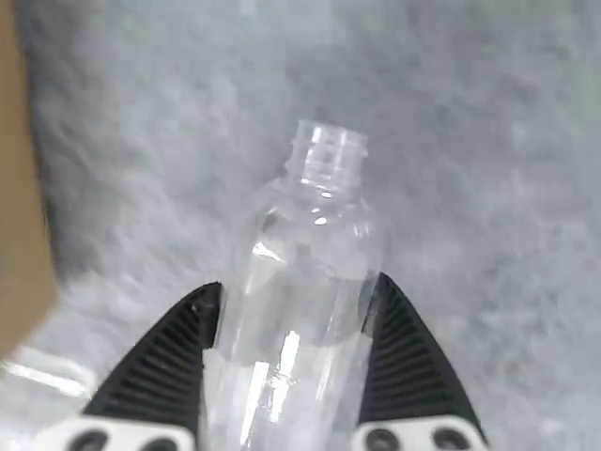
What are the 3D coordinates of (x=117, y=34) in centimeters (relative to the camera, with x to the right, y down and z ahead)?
(-5.1, -5.1, 11.4)

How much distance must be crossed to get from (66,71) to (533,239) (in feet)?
0.486

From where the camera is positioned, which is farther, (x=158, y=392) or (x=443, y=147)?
(x=443, y=147)

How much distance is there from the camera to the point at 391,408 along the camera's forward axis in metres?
0.086

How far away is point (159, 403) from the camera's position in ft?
0.276

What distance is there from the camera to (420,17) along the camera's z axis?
0.358ft

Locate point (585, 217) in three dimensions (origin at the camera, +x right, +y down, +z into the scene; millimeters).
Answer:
(86, -3, 132)

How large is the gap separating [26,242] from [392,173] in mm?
113

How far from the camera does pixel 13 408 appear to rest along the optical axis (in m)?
0.178

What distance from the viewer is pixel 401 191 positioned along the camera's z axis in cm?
13.0

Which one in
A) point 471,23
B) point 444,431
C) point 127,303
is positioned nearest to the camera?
point 444,431

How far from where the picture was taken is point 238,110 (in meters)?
0.121

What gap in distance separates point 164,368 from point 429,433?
0.184 feet

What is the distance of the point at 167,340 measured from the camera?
0.101m

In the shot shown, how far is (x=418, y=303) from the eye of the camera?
148 mm

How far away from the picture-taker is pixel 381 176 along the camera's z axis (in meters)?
0.128

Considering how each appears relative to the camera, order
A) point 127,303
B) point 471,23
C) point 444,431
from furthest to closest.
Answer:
1. point 127,303
2. point 471,23
3. point 444,431

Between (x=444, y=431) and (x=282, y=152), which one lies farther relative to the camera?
(x=282, y=152)

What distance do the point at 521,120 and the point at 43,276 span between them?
156mm

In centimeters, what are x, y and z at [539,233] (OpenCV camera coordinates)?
(7.3, 0.2, 13.5)

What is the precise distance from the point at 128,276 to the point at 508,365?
0.142 m

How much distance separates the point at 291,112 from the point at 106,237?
0.244ft

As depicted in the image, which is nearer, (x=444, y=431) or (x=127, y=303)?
(x=444, y=431)
